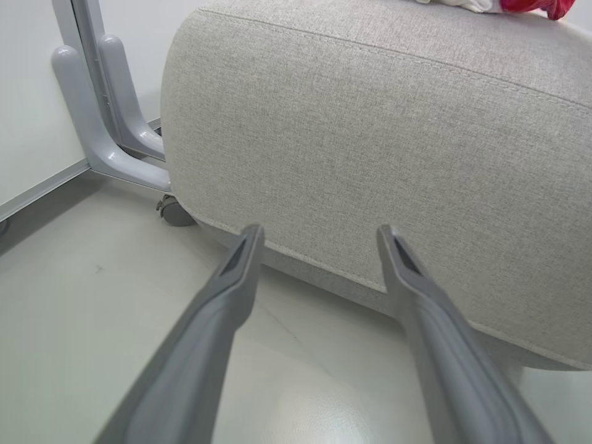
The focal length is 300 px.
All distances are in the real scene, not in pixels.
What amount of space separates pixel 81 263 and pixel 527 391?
2.070ft

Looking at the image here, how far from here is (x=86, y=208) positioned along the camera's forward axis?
540mm

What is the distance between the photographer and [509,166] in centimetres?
19.4

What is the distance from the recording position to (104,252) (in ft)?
1.569

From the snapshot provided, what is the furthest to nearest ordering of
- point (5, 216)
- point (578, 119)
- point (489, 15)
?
point (5, 216) > point (489, 15) > point (578, 119)

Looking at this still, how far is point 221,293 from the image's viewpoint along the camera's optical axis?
0.083 m

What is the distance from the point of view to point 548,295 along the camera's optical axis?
226mm

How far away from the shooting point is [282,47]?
235 mm

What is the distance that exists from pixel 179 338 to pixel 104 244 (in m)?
0.495

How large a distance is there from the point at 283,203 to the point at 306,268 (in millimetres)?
95

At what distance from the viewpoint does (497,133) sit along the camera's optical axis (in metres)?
0.191

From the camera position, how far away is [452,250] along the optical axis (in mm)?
244

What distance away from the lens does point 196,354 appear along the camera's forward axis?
69mm

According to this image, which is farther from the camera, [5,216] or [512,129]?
[5,216]

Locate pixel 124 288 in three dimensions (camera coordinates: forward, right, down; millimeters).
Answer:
(436, -232, 91)

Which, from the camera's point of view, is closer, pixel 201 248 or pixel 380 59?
pixel 380 59

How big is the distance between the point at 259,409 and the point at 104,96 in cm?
51.3

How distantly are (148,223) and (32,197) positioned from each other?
15.3cm

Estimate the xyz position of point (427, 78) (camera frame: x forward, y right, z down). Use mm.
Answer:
(201, 93, -102)

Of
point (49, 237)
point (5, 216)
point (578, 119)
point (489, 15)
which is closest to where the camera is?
point (578, 119)

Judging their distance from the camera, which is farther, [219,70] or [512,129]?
[219,70]

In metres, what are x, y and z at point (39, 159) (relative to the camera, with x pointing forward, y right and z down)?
(0.440, -0.354, -0.087)

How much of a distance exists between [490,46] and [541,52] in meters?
0.040
